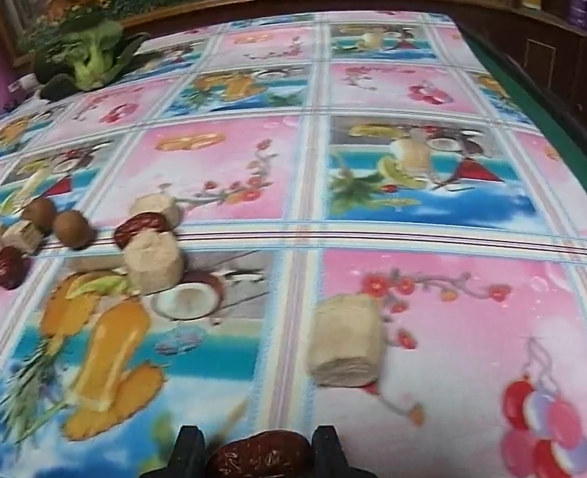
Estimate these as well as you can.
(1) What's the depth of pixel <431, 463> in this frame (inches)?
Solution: 4.3
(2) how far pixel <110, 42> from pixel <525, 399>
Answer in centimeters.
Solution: 54.1
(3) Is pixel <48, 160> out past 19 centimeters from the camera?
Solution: Yes
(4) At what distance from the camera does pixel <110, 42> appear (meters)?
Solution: 0.441
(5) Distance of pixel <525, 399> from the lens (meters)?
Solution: 0.121
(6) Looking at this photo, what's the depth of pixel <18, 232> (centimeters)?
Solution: 19.7
